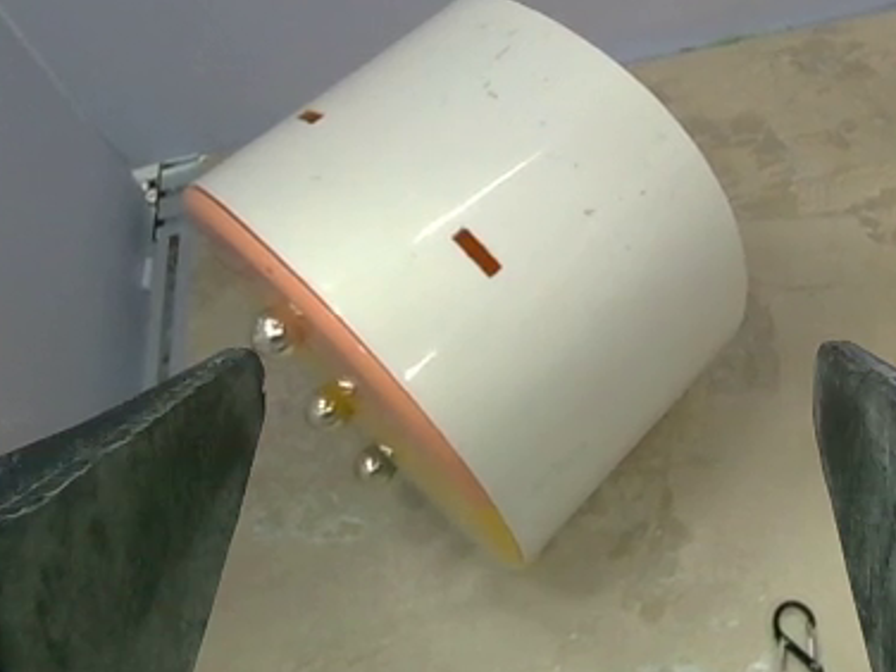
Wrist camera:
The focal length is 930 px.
Verify: width of the white cylinder > 40cm? True or false?
=> False
Which is farther out, the white cylinder or the black carabiner? Tell me briefly.
=> The black carabiner is deeper.
